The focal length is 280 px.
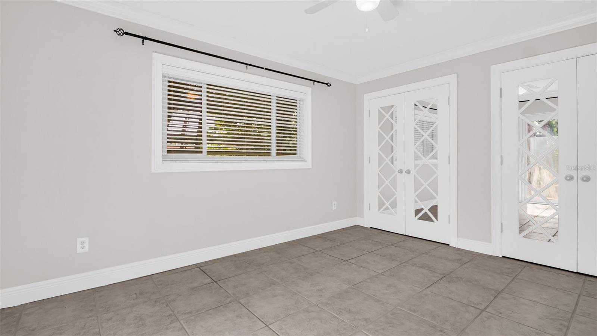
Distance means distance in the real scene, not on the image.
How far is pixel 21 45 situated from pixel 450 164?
443 centimetres

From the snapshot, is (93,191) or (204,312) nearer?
(204,312)

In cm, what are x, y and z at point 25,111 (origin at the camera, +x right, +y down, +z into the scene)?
(-212, -43, 216)

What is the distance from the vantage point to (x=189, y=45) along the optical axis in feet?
9.74

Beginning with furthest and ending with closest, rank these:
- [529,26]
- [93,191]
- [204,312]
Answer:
[529,26] > [93,191] > [204,312]

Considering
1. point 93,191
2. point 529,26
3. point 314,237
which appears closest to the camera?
point 93,191

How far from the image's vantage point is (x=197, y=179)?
303 cm

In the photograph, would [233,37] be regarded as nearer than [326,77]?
Yes

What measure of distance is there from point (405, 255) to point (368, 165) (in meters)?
1.71

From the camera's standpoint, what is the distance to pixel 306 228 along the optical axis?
4047 millimetres

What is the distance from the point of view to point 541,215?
9.53 ft

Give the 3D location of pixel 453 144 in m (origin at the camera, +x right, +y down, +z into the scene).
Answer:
(1.97, -0.30, 3.55)

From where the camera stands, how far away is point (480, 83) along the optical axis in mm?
3320

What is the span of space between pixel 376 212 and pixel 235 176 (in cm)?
240

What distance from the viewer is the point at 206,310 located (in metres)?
2.06

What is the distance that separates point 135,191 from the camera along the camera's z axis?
2650 mm

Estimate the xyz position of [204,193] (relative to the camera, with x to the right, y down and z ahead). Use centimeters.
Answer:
(-104, 29, 309)

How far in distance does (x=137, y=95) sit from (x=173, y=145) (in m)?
0.57

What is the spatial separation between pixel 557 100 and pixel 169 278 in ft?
13.8

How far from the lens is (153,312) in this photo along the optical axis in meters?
2.03

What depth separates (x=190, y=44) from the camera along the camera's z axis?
297 centimetres

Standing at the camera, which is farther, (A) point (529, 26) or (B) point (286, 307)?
(A) point (529, 26)

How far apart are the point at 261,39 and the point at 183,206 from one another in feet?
6.79
